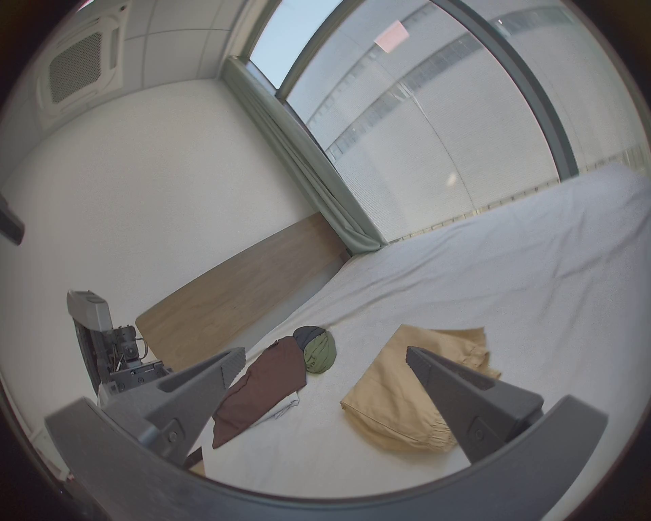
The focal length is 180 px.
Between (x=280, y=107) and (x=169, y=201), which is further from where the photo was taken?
(x=280, y=107)

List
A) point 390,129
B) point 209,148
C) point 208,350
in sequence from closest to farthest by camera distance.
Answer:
point 208,350, point 390,129, point 209,148

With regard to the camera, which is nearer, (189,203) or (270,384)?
(270,384)

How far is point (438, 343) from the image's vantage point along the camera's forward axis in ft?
0.894

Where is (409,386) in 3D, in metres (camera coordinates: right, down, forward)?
(0.141, 0.206, 0.236)

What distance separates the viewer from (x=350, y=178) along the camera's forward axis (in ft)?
4.103

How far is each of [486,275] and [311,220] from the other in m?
1.184

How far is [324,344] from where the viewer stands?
0.526m

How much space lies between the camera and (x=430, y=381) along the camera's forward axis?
66mm

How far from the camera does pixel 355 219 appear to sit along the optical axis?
127.6cm

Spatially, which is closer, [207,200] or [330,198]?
[207,200]

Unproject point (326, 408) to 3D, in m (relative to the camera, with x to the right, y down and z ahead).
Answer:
(0.004, 0.334, 0.328)

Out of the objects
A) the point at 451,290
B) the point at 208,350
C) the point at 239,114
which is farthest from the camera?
the point at 239,114

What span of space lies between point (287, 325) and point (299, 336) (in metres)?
0.298

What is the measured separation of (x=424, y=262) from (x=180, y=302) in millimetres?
1193

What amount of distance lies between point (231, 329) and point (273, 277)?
0.398m

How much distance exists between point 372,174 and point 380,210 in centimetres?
26.0

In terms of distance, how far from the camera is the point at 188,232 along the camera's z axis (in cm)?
88.0

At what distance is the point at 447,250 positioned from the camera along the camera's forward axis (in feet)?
2.101

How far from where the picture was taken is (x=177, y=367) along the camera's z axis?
63.6 cm

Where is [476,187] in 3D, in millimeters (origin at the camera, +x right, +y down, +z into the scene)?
(869, -424, 763)

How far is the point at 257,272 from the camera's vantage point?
103.3 centimetres

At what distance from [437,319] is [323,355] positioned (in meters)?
0.329
